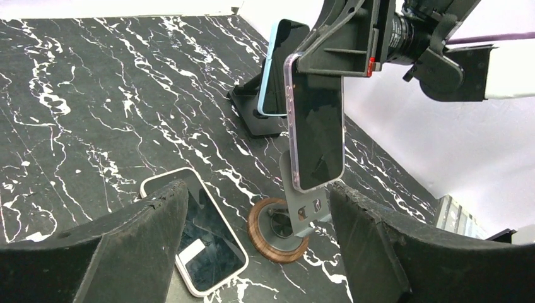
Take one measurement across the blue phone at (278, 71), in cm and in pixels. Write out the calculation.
Physical size: about 14.8 cm
Opposite edges: (266, 116), (293, 21)
Size in the image = sqrt((293 - 266)^2 + (116 - 21)^2) = 99 px
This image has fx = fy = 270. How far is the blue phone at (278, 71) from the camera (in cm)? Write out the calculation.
Depth = focal length * physical size / size in the image = 270 * 14.8 / 99 = 40.4 cm
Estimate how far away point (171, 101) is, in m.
0.446
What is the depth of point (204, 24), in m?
0.647
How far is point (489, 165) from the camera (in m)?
0.572
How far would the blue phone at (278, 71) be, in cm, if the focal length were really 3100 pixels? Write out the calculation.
Depth = focal length * physical size / size in the image = 3100 * 14.8 / 99 = 463.4 cm
